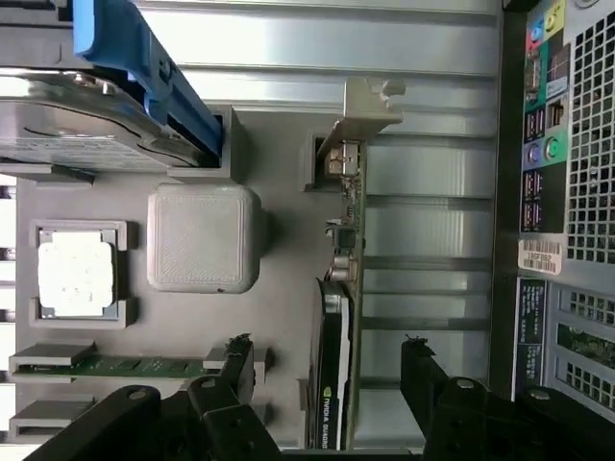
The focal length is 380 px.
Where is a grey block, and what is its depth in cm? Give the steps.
Position in the image: (203, 235)
Edges: (147, 238), (262, 238)
Size in pixels = 262 - 147 = 115 px
Real size ≈ 3.0 cm
Depth = focal length · real size / size in pixels = 380 · 3.0 / 115 = 9.9 cm
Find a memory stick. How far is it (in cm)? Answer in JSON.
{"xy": [126, 365], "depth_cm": 22.4}
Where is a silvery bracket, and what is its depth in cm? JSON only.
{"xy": [364, 108], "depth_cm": 11.8}
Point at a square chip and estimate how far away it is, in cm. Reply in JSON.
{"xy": [78, 274], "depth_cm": 22.0}
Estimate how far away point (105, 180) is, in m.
0.234
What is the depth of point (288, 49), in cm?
24.0
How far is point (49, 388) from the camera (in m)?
0.238
